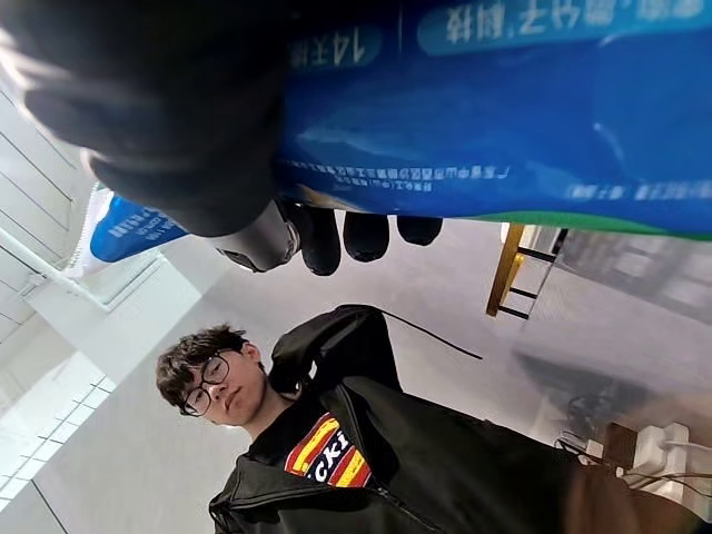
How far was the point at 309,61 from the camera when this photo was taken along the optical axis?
65 millimetres

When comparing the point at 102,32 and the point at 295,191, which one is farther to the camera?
the point at 295,191

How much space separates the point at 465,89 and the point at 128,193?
2.32 inches

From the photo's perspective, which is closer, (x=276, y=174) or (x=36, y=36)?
(x=36, y=36)

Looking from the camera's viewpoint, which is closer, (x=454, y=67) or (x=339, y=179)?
(x=454, y=67)

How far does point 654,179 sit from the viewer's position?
0.179ft

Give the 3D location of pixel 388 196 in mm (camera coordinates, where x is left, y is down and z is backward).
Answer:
(-12, -21, -83)

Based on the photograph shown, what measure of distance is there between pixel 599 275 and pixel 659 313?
88mm

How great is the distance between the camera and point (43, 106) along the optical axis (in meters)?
0.046

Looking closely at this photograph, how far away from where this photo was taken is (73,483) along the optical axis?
3.130 ft

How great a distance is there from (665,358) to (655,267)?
0.546ft

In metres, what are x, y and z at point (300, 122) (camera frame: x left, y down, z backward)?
(0.007, -0.032, -0.071)

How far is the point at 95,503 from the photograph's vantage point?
36.11 inches

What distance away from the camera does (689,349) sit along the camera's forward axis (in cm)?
47.1

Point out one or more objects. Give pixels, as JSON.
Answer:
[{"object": "tube", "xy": [501, 100]}]

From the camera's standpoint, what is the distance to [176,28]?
0.132 feet

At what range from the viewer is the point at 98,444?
981 millimetres

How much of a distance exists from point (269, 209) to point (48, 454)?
1.369 metres
